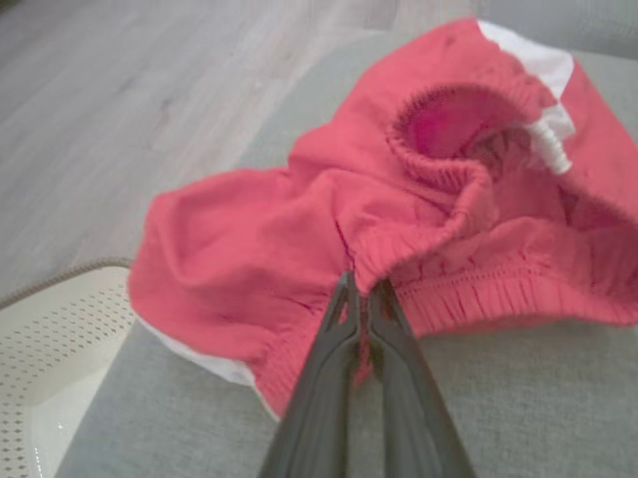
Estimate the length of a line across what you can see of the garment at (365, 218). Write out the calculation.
Actual size ≈ 22.8 cm
Endpoints: (129, 279), (637, 149)
Apparent size = √((637 - 129)² + (279 - 149)²) = 524 px
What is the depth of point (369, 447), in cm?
11.1
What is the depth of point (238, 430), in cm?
11.9
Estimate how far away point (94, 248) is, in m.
0.590
